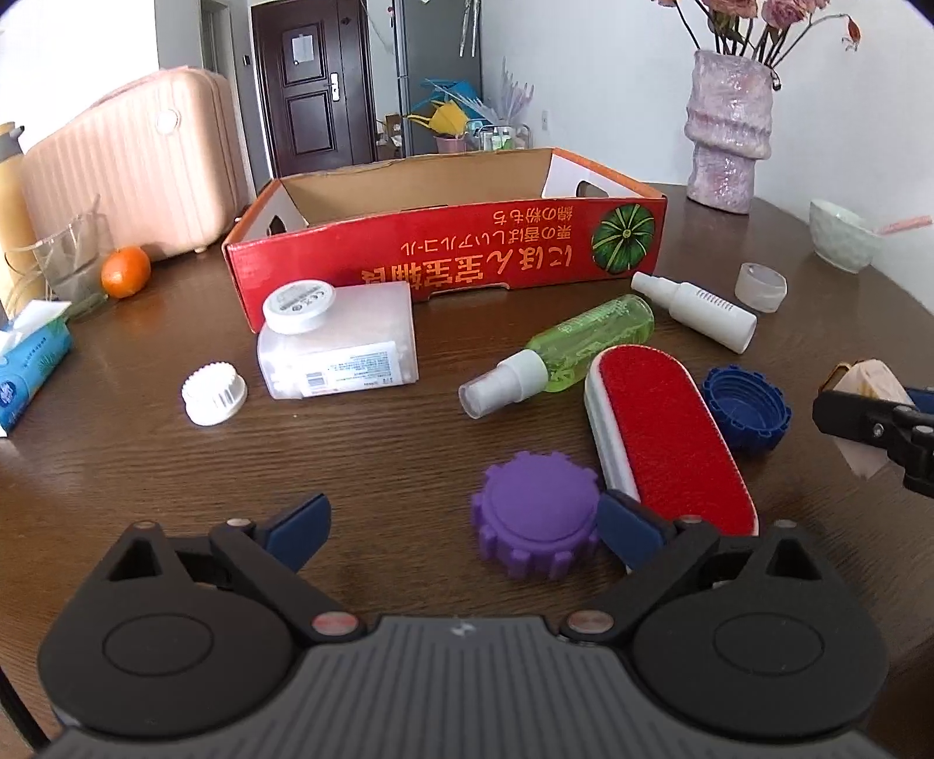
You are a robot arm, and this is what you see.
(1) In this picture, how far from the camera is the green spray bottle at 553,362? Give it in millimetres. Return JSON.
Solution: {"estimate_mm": 213}
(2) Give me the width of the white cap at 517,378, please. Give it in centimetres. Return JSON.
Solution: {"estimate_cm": 1.8}
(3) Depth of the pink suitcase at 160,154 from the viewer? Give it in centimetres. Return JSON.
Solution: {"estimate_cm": 35.0}
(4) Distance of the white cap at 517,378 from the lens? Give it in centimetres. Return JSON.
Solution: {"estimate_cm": 20.7}
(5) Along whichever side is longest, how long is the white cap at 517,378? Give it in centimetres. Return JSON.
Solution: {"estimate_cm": 4.5}
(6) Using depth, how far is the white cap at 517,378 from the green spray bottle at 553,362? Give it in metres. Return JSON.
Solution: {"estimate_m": 0.021}
